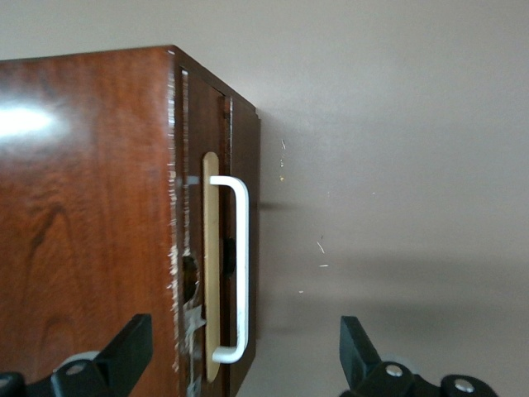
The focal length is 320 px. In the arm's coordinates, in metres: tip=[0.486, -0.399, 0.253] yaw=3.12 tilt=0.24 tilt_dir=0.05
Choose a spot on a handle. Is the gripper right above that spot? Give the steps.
Handle: pixel (240, 265)
Spot straight below the gripper: (306, 228)
Error right in the image ≈ -0.036 m
Error up in the image ≈ -0.001 m
Image right, in the arm's axes = (cos(yaw), sin(yaw)) = (cos(3.12), sin(3.12)) = (-1.000, 0.022)
Image up, in the arm's axes = (-sin(yaw), cos(yaw)) = (-0.022, -1.000)
Move = error right × image right + error up × image up = -0.036 × (-1.000, 0.022) + (-0.001) × (-0.022, -1.000) = (0.036, 0.000) m
Goal = tip + move = (0.486, -0.399) + (0.036, 0.000) = (0.522, -0.399) m
Distance to move = √(0.036² + 0.000²) = 0.036 m
Lined up (within 0.02 m)? 0.036 ≥ 0.02, so no
